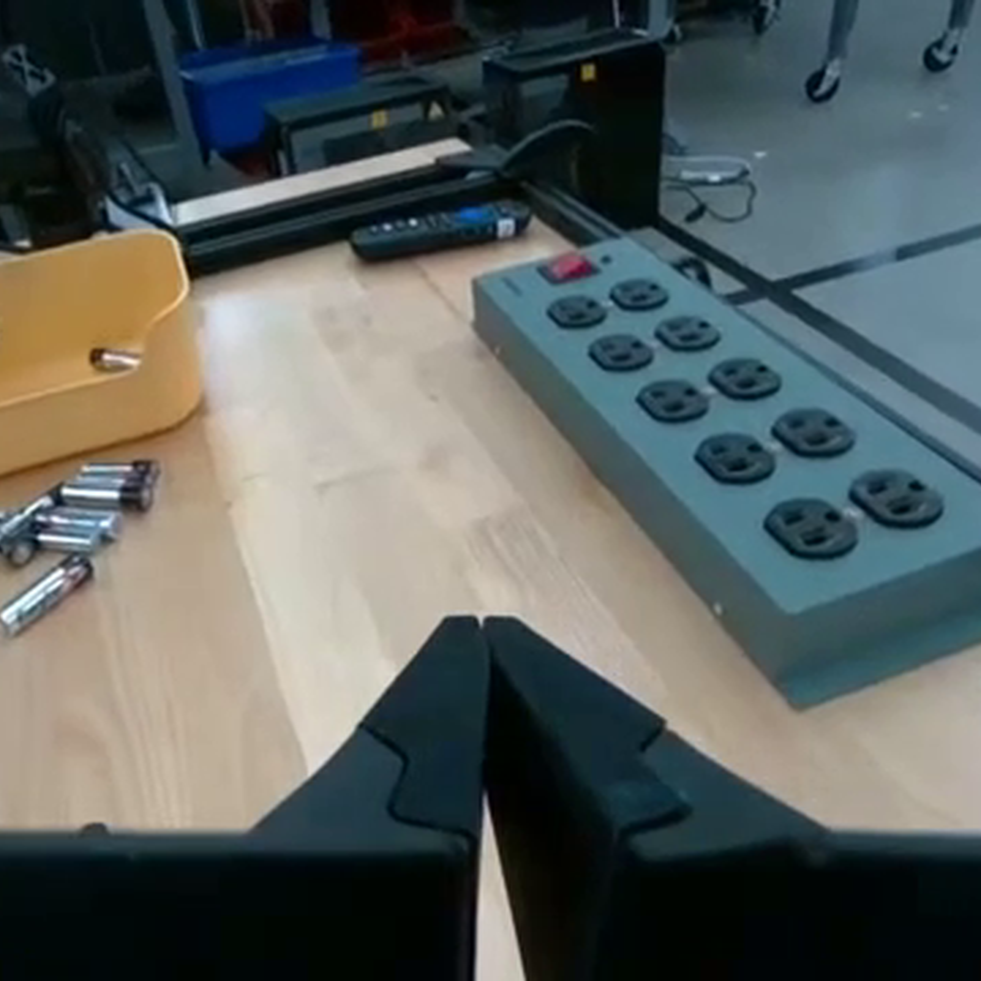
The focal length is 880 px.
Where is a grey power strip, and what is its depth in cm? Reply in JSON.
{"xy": [739, 448], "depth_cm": 37.7}
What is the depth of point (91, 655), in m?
0.394
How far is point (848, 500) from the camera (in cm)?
34.8
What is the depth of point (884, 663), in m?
0.329
